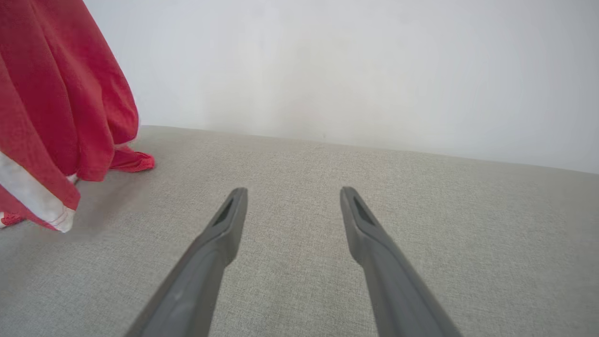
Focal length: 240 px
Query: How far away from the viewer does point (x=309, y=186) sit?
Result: 304 mm
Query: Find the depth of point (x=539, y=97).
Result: 397 mm
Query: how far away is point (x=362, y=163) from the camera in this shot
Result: 351 mm
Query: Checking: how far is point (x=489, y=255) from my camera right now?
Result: 217 mm
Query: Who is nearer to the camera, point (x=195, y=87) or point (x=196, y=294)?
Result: Point (x=196, y=294)
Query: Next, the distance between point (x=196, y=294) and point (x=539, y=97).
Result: 592 mm
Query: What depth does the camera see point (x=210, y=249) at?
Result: 73 mm
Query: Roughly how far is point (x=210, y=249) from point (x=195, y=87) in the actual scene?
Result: 628 mm
